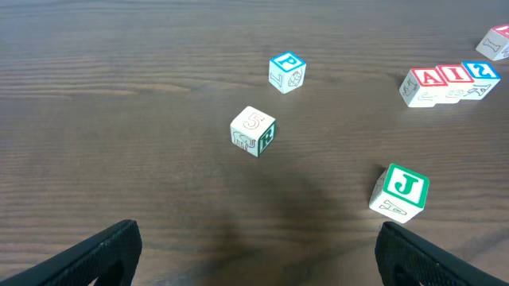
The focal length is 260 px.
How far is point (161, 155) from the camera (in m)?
0.245
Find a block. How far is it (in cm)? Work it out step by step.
Pixel: (253, 125)
Edges: (242, 148), (263, 113)
Size in pixels = sqrt((263 - 242)**2 + (148 - 113)**2) = 41 px
Real size ~ 3.7 cm
Depth = focal length * real size / size in pixels = 260 * 3.7 / 41 = 23.5 cm
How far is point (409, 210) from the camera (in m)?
0.190
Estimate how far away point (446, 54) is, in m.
0.343
